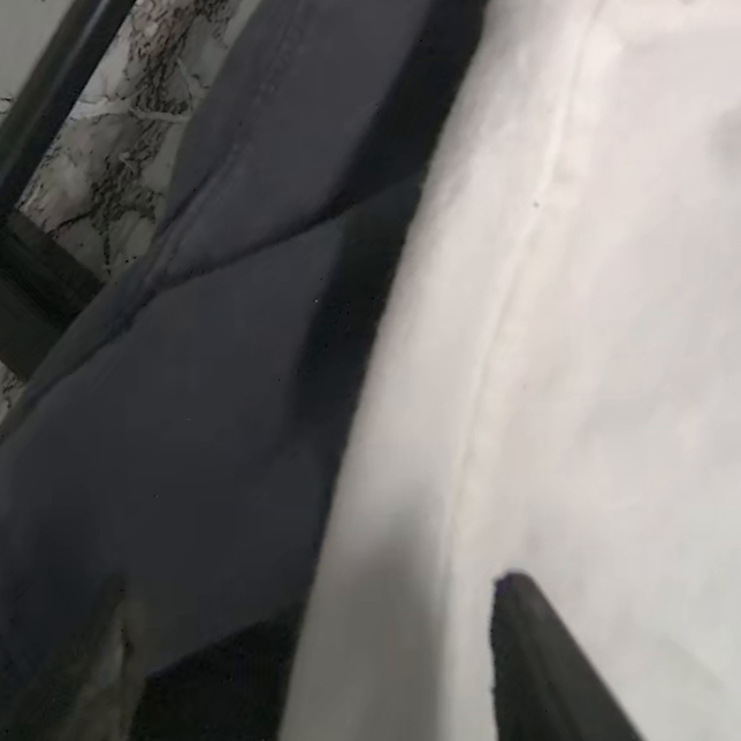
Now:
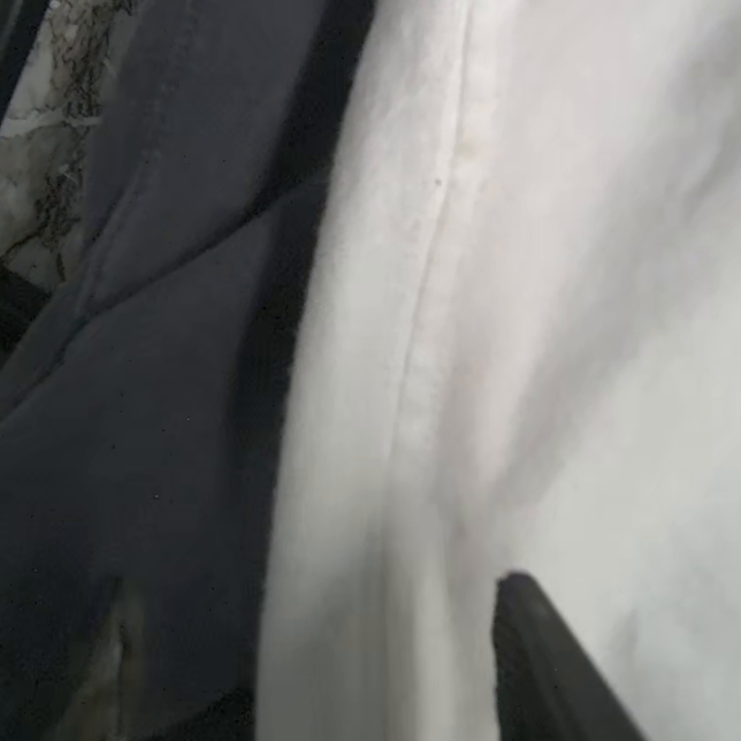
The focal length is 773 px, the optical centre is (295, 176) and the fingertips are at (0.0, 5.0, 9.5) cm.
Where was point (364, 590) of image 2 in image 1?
[414, 582]
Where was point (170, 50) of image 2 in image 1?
[275, 52]
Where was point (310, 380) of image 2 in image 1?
[390, 370]
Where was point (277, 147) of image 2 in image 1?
[356, 158]
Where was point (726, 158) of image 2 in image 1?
out of view
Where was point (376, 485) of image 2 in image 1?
[442, 481]
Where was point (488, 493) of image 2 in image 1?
[545, 507]
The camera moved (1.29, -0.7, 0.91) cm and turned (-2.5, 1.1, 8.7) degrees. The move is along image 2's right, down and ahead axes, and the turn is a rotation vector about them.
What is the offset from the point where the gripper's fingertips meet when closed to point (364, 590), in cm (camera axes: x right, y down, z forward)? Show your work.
Same point in image 1: (414, 582)
Lens distortion: small
Without the rotation = (414, 582) rotated by (2.5, -1.1, -8.7) degrees = (453, 518)
Shift in x = 453 - 364 = 89 px
Pixels from centre = 453 - 295 = 158 px
Depth = (focal length * move right - pixels from centre * move ahead) / shift = (773 * 1.29 - 158 * 0.91) / 89 = (997.17 - 143.78) / 89 = 853.39 / 89 = 9.6 cm
Right of the camera ~ 0.8 cm
Down from the camera ~ 4.8 cm
Offset = (right, down, depth) - fingertips = (0.8, 4.8, 9.6) - (0.0, 5.0, 9.5) = (0.8, -0.2, 0.1) cm
Between the fingers? yes
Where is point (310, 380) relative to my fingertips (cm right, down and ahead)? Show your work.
Same point in image 1: (390, 370)
Lens distortion: small
Without the rotation = (390, 370) rotated by (2.5, -1.1, -8.7) degrees = (400, 319)
Shift in x = 400 - 310 = 90 px
Pixels from centre = 400 - 295 = 105 px
Depth = (focal length * move right - pixels from centre * move ahead) / shift = (773 * 1.29 - 105 * 0.91) / 90 = (997.17 - 95.55) / 90 = 901.62 / 90 = 10.0 cm
Right of the camera = (x - centre x) * depth / focal length = (310 - 295) * 10.0 / 773 = 0.2 cm
Down from the camera = (y - centre y) * depth / focal length = (380 - 176) * 10.0 / 773 = 2.6 cm
Offset = (right, down, depth) - fingertips = (0.2, 2.6, 10.0) - (0.0, 5.0, 9.5) = (0.2, -2.4, 0.5) cm
Between the fingers? no
